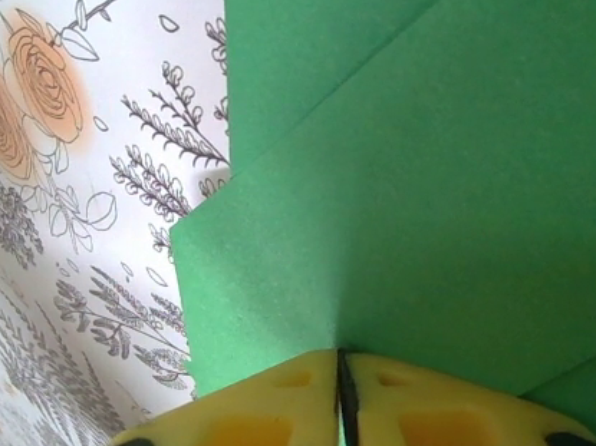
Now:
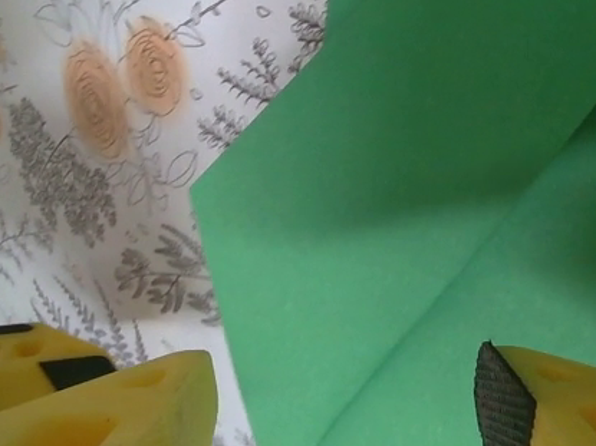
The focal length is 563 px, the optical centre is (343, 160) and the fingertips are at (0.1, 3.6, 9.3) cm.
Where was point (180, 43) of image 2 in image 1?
[69, 53]
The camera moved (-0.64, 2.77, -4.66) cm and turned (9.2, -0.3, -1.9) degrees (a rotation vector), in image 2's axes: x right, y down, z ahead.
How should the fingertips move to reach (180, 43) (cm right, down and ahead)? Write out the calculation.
Match in image 1: (69, 53)
Lens distortion: small
Corrected for the turn = (69, 53) rotated by (-9.2, 0.3, 1.9) degrees = (80, 136)
Parallax in x = 80 - 180 = -100 px
Pixels from centre = 80 - 343 = -263 px
Depth = (focal length * move right - pixels from centre * move ahead) / parallax = (563 * (-0.64) - (-263) * (-4.66)) / (-100) = (-360.32 - 1225.58) / (-100) = -1585.9 / (-100) = 15.9 cm
Right of the camera = (x - centre x) * depth / focal length = (180 - 343) * 15.9 / 563 = -4.6 cm
Down from the camera = (y - centre y) * depth / focal length = (43 - 160) * 15.9 / 563 = -3.3 cm
Offset = (right, down, depth) - fingertips = (-4.6, -3.3, 15.9) - (0.1, 3.6, 9.3) = (-4.7, -6.9, 6.6) cm
If I closed now, would that point be between the fingertips? no
